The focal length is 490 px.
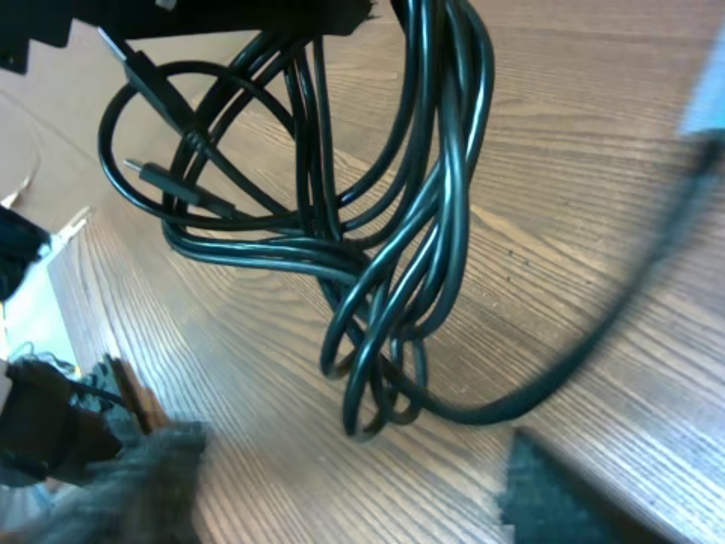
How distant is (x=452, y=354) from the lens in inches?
14.71

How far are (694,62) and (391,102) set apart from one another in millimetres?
298

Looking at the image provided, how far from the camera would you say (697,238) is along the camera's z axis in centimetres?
32.4

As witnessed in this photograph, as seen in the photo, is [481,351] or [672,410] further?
[481,351]

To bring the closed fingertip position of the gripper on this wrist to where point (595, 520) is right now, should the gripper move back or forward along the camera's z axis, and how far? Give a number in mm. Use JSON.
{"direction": "back", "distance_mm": 35}

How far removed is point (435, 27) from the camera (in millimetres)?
124

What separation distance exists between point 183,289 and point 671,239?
0.515m

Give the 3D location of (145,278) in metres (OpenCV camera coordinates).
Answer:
(-0.298, 0.009, 0.670)

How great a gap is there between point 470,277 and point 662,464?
0.182 meters

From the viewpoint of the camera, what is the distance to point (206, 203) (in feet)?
0.557

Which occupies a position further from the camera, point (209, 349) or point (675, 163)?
point (209, 349)

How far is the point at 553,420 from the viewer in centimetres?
31.3

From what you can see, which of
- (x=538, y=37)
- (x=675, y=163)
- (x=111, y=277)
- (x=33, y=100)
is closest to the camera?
(x=675, y=163)

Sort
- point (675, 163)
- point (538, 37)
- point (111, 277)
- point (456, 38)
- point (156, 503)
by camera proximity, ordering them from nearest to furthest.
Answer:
point (156, 503)
point (456, 38)
point (675, 163)
point (538, 37)
point (111, 277)

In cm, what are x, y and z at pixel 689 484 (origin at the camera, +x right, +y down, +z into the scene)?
(17.6, 11.4, 26.3)

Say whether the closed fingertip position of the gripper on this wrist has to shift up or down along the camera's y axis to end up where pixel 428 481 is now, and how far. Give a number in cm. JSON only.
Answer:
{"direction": "down", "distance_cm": 10.9}

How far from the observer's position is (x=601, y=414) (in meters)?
0.301

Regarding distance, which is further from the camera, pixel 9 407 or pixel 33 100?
pixel 33 100

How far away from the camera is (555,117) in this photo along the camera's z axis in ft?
1.436

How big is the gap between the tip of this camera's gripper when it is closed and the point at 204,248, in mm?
100

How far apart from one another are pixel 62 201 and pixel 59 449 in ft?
2.041

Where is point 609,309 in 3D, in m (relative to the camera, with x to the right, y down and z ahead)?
(0.166, 0.025, 0.330)

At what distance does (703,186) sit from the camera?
33.8 cm

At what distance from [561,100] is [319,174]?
34.8 cm

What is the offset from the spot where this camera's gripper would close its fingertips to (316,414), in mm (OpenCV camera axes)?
(-38, 86, 317)

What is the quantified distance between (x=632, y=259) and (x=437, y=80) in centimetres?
27.3

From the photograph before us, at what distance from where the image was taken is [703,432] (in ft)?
0.888
